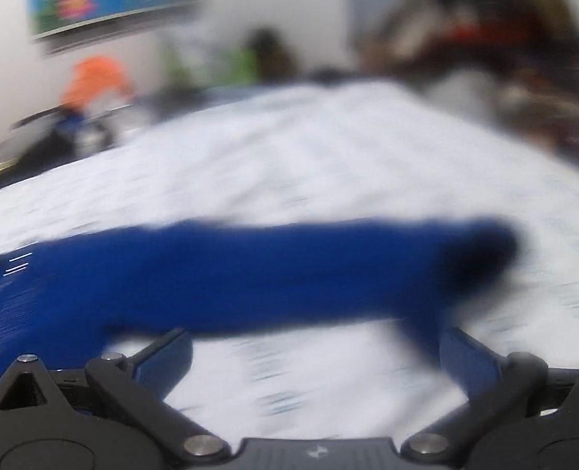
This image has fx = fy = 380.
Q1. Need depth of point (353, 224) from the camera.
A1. 0.315 meters

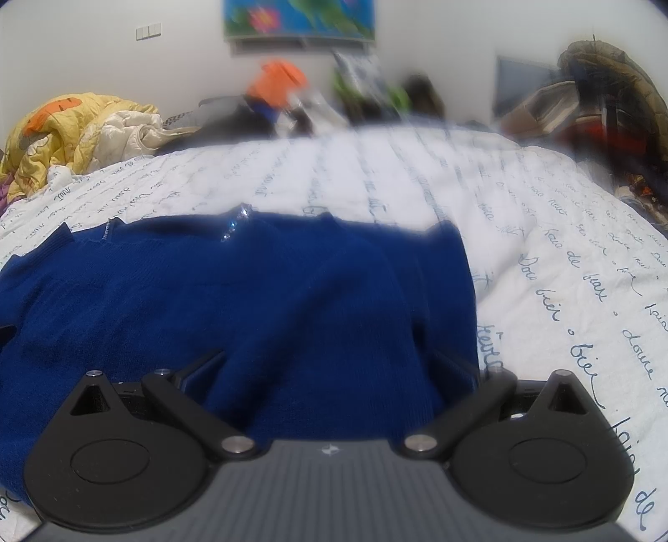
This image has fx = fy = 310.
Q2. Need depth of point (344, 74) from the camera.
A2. 1.984 meters

